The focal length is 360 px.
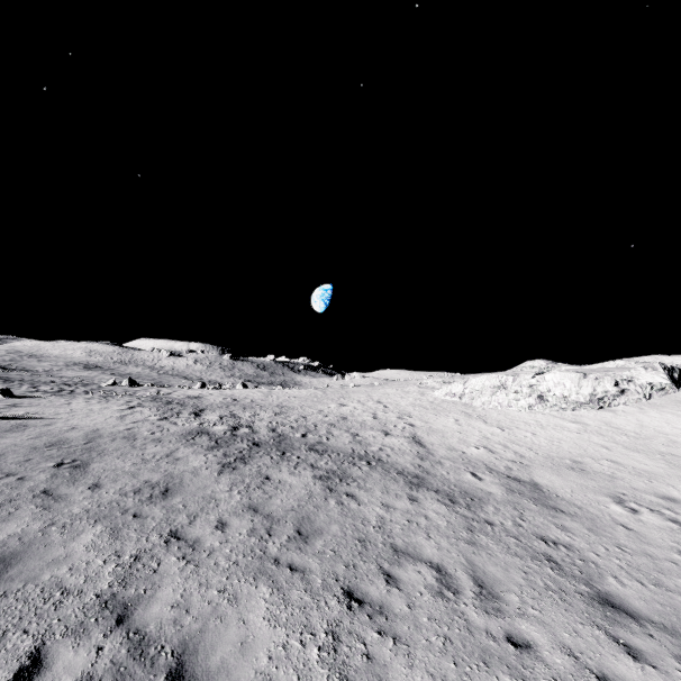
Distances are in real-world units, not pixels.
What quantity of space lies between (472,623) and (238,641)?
13.4ft

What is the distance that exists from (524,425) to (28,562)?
2179 cm

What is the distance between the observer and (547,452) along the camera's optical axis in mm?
16545

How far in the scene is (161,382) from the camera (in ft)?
224

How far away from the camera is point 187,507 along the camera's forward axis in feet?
30.6

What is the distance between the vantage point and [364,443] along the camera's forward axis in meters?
17.4

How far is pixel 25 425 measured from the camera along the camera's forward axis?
1544 cm

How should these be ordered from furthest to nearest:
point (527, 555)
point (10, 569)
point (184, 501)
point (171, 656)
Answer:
point (184, 501) → point (527, 555) → point (10, 569) → point (171, 656)

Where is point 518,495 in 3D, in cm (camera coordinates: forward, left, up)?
(1216, -598, -523)

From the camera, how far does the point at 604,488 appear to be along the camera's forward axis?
12872mm

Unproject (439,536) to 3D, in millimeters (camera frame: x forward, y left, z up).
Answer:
(9253, -2547, -5054)

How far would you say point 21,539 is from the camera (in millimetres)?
7123

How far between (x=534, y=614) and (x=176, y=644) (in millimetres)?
6290

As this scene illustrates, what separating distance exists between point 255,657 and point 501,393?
75.6ft

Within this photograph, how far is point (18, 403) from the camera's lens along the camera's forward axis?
2198 cm

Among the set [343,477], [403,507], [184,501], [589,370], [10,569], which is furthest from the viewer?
[589,370]

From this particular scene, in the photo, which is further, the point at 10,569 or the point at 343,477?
the point at 343,477

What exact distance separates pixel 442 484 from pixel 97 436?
45.5 feet

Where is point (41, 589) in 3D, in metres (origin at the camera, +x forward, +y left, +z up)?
(5.98, 5.04, -4.20)

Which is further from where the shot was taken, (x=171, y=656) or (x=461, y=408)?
(x=461, y=408)

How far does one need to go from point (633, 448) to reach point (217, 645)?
18.8m

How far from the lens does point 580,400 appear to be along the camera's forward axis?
22001 mm

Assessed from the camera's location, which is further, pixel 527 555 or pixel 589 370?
pixel 589 370
